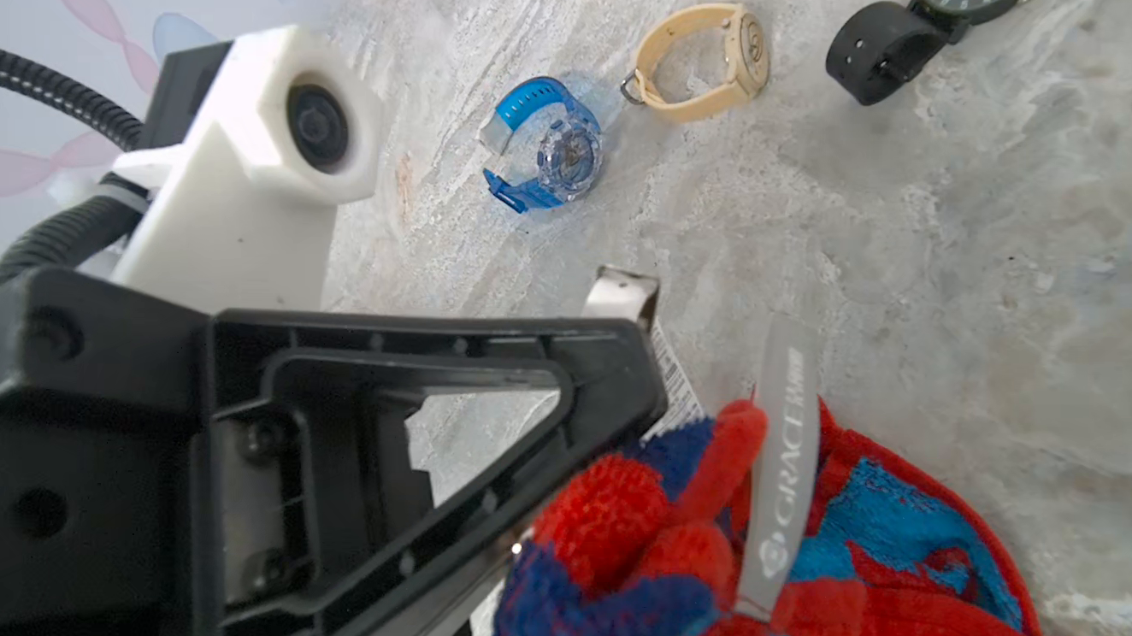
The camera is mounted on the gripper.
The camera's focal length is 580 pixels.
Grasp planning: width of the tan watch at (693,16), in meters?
about 0.077 meters
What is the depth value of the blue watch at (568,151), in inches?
about 12.1 inches
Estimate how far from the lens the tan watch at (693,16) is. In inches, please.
about 11.4 inches
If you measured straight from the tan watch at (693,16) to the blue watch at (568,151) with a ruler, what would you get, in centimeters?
about 8.8 centimeters
